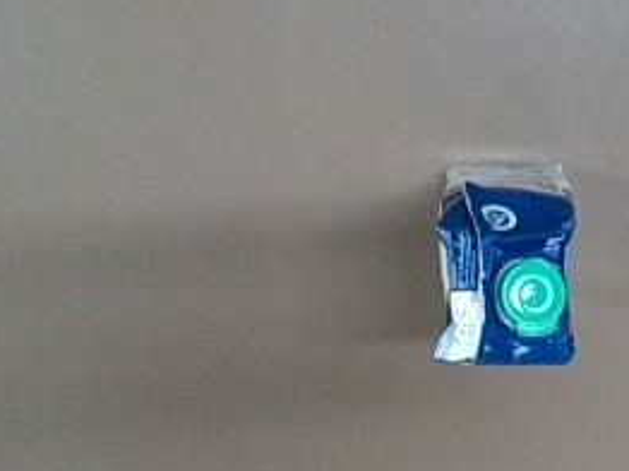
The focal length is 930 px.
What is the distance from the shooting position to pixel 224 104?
2.065 ft

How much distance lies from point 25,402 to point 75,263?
4.27 inches

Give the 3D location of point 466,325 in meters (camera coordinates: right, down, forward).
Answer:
(0.070, 0.041, 0.422)

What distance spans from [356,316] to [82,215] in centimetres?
19.5

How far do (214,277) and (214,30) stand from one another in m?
0.163

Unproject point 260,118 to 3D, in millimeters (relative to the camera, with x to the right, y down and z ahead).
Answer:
(-33, -76, 626)

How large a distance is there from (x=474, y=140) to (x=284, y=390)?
0.708 feet

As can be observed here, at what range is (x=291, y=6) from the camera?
0.610 m

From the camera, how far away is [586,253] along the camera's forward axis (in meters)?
0.598

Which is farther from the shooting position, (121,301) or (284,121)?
(121,301)

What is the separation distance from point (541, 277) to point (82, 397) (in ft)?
1.262

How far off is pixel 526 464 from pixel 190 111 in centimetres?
33.0

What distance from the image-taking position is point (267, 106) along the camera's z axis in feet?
2.048

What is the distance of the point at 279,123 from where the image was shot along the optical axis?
0.624m

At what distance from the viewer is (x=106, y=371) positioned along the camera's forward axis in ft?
2.222

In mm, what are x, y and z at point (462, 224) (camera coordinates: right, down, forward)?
(69, -5, 429)

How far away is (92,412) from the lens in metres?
0.684

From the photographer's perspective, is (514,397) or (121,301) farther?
(121,301)

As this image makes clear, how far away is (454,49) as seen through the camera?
0.594 metres

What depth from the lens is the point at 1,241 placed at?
67.5 cm
